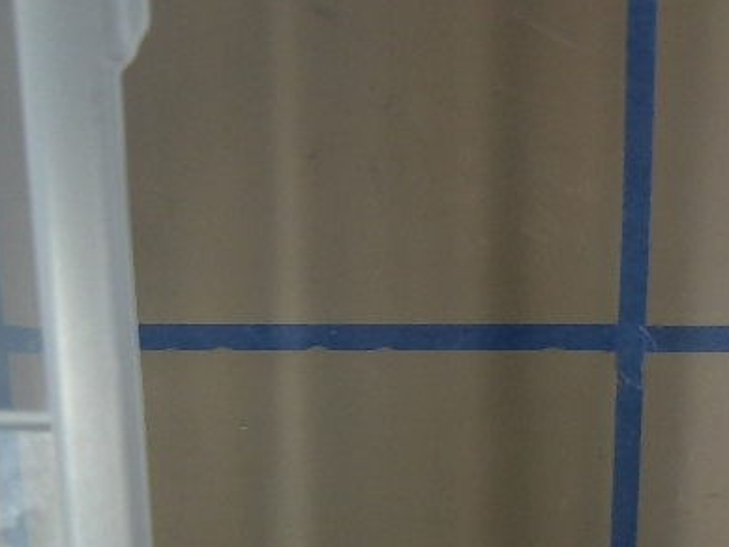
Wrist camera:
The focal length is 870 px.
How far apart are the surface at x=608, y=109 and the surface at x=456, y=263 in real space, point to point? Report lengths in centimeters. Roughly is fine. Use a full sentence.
The direct distance between the surface at x=608, y=109 and the surface at x=456, y=263 works out to 7 cm.
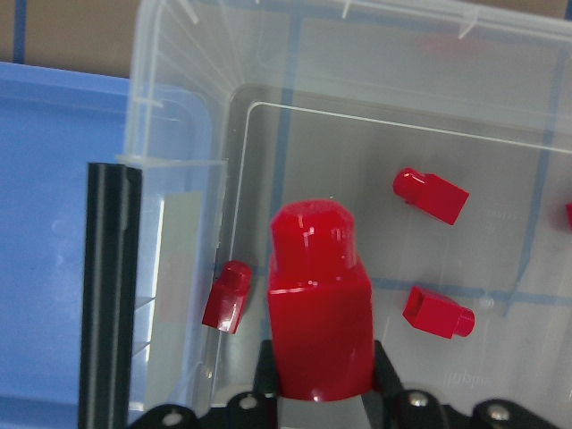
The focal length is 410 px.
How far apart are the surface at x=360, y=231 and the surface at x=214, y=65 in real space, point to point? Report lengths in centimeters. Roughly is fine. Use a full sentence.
The direct distance between the surface at x=360, y=231 and the surface at x=214, y=65 works out to 19 cm.
